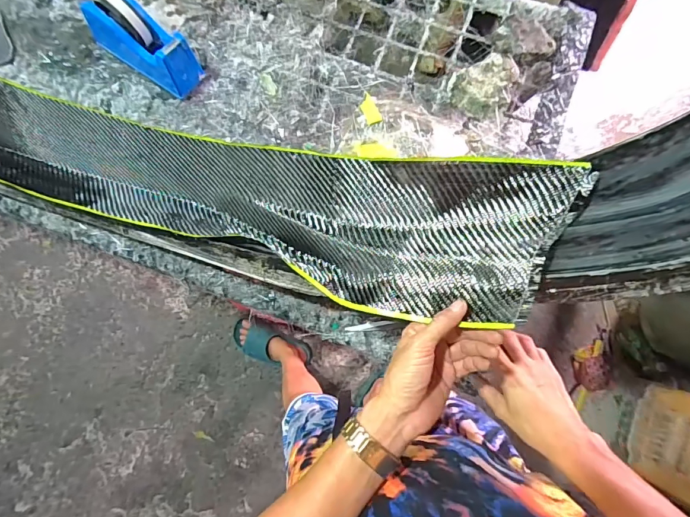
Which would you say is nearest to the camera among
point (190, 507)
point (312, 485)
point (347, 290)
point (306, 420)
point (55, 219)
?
point (312, 485)

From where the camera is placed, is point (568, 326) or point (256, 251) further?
point (568, 326)

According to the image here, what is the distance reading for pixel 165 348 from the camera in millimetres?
1352

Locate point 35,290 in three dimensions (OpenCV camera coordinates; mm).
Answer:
(-1020, 104, 1339)

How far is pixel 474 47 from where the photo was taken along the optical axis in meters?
0.649

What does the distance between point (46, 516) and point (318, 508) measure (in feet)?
4.848

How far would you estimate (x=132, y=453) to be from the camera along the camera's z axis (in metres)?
1.331

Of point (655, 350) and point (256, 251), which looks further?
point (655, 350)

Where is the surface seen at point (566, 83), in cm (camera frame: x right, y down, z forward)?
(33.9, -26.9, 60.4)

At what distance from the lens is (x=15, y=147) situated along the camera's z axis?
1.861 feet

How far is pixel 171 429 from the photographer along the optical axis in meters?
1.325

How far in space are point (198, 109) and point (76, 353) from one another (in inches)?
43.17

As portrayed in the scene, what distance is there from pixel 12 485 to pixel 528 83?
5.976 ft

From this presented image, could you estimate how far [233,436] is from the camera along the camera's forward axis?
1351mm

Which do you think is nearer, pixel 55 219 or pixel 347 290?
pixel 347 290

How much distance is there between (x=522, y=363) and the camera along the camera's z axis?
46.7 centimetres

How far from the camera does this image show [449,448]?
0.420 metres

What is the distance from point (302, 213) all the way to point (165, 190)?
0.210 meters

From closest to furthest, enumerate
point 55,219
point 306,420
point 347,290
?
point 347,290, point 55,219, point 306,420

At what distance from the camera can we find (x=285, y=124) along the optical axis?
2.037 feet

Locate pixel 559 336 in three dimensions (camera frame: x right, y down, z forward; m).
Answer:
(0.763, 0.275, 1.434)

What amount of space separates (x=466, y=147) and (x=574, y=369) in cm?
125.2

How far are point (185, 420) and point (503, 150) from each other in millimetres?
1287
